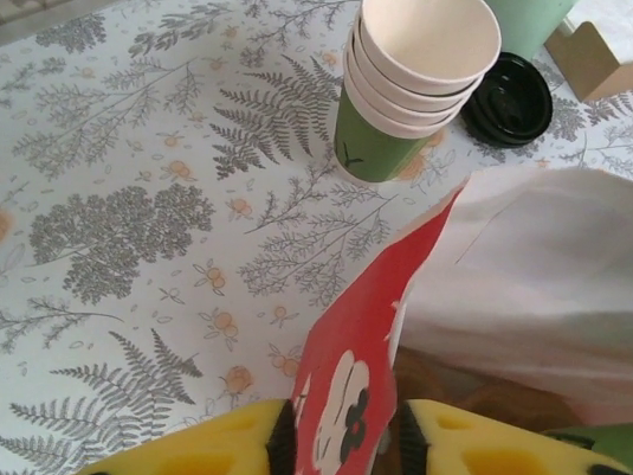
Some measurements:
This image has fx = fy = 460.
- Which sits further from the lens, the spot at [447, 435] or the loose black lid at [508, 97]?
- The loose black lid at [508, 97]
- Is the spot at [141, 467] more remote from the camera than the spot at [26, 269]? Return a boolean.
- False
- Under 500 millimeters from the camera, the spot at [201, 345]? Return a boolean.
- True
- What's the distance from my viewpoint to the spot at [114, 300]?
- 339 millimeters
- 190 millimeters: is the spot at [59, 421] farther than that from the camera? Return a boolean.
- True
